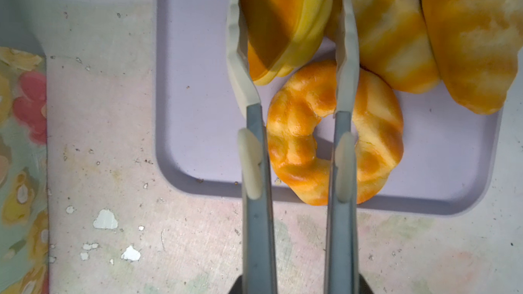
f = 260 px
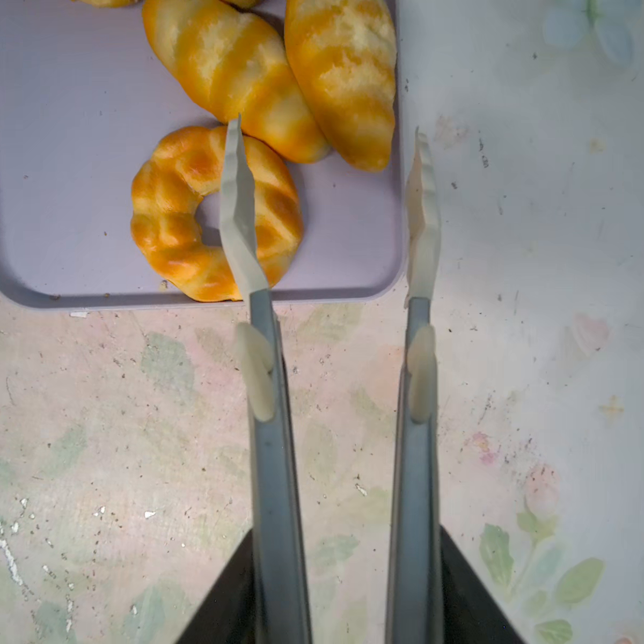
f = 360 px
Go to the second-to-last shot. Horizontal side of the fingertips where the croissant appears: right
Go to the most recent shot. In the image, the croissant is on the left.
